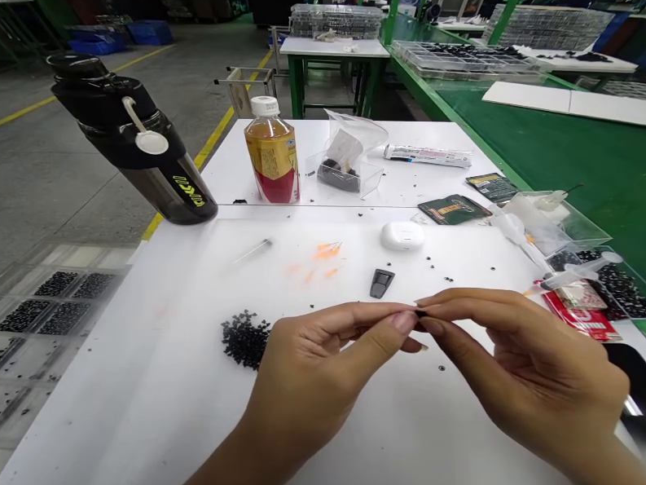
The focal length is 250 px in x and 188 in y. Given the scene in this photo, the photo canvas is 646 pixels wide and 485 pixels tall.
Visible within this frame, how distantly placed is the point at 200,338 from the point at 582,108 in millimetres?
1365

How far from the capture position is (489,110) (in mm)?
783

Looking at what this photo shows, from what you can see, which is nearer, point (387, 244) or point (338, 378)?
point (338, 378)

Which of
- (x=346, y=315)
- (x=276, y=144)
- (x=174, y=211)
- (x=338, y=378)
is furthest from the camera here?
(x=174, y=211)

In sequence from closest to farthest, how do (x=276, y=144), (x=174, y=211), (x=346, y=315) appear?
(x=346, y=315) < (x=276, y=144) < (x=174, y=211)

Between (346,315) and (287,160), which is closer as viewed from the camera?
(346,315)

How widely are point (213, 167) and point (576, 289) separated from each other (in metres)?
0.616

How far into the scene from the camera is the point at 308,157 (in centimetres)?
48.6

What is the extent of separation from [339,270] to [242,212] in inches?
8.17

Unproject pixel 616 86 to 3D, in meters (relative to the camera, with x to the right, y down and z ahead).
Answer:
(1.825, -1.283, 1.507)

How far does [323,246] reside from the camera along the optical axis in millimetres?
336

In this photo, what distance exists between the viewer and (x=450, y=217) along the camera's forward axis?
39.7 cm

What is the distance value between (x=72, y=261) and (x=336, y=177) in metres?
0.723

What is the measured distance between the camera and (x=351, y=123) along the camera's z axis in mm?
364

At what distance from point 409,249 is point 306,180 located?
0.893 feet

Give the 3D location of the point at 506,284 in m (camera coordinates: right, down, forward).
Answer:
(0.224, 0.067, 0.300)

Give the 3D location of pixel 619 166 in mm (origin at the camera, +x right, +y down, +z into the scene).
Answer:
(727, -245, 592)

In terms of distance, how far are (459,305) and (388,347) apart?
1.93 inches

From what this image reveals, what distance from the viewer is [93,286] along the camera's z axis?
1.975ft

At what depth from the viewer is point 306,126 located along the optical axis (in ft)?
1.707

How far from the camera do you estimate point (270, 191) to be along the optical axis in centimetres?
39.6

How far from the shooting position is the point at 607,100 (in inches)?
34.35
